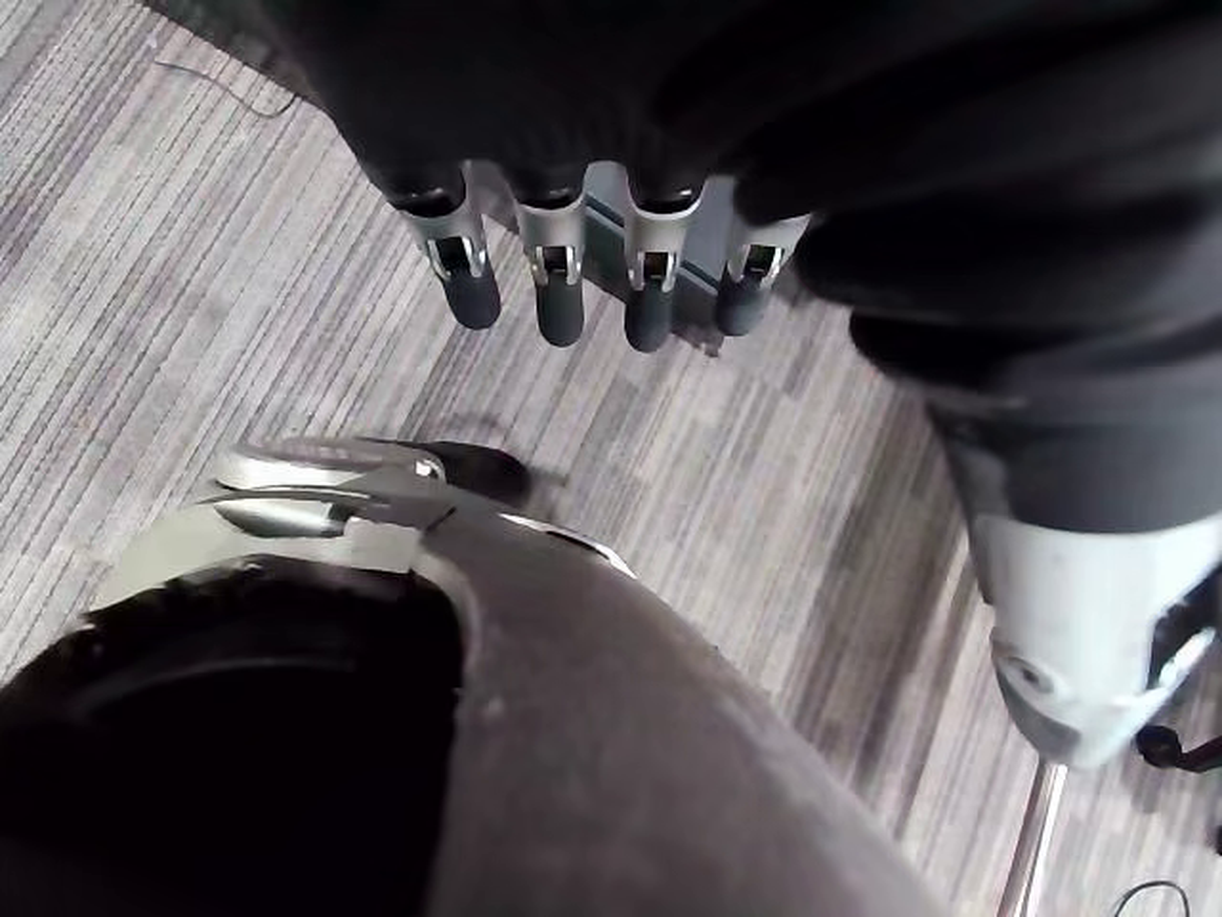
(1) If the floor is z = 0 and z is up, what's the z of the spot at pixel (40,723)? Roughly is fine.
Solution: 52 centimeters
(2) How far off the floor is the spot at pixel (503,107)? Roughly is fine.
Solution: 55 centimeters
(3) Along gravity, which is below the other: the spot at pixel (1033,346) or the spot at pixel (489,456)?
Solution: The spot at pixel (489,456)
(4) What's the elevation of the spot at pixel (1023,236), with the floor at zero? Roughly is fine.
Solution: 58 centimeters
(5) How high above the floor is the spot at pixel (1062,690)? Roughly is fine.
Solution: 54 centimeters
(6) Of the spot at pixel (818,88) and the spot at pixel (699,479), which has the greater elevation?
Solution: The spot at pixel (818,88)
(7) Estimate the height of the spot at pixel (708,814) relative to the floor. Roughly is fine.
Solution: 54 centimeters
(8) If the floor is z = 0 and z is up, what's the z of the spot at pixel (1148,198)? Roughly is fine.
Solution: 59 centimeters
